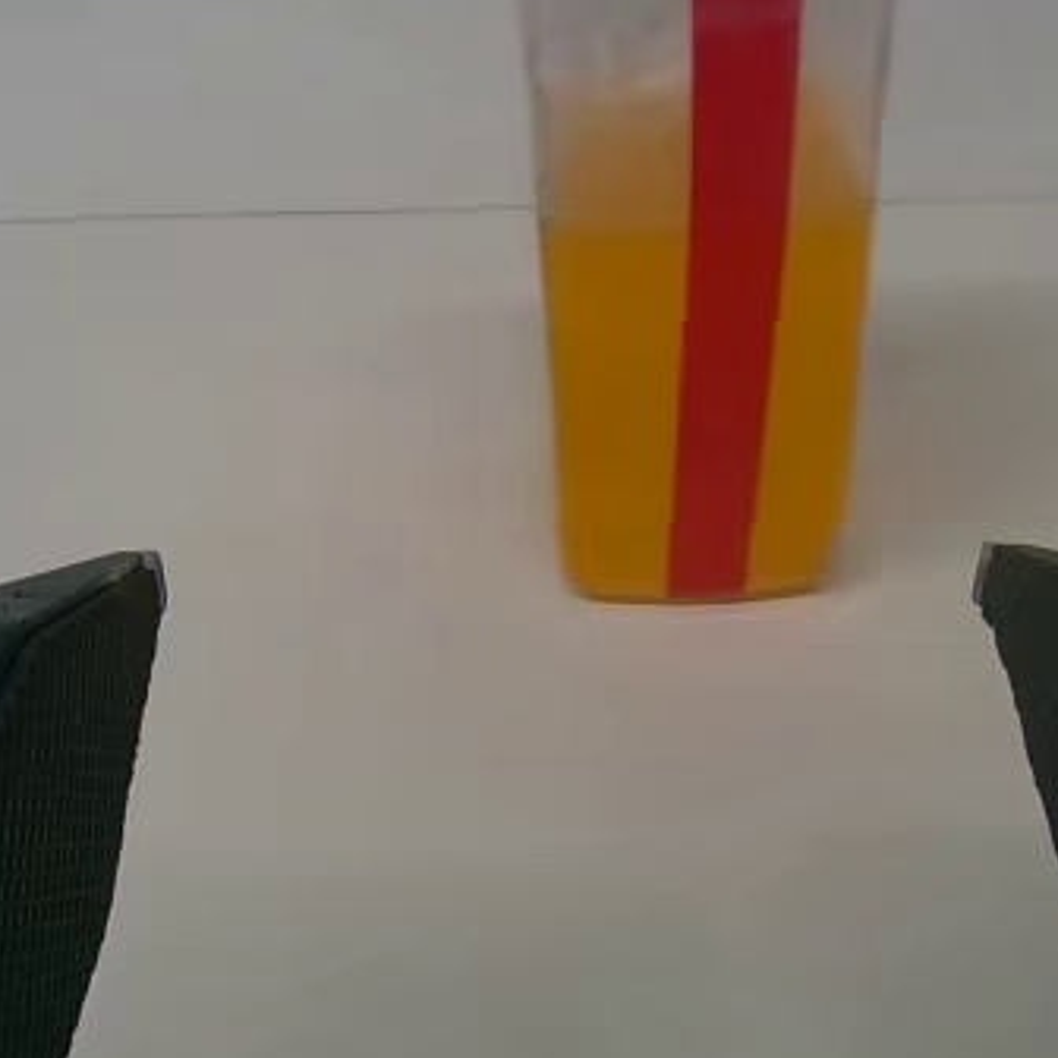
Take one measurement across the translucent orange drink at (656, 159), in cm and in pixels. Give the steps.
Actual size ≈ 4.0 cm
Opposite edges: (540, 159), (873, 159)
Size in the image = 873 - 540 = 333 px
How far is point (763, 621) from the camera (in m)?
0.179
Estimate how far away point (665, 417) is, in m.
0.167
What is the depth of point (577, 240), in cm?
15.5
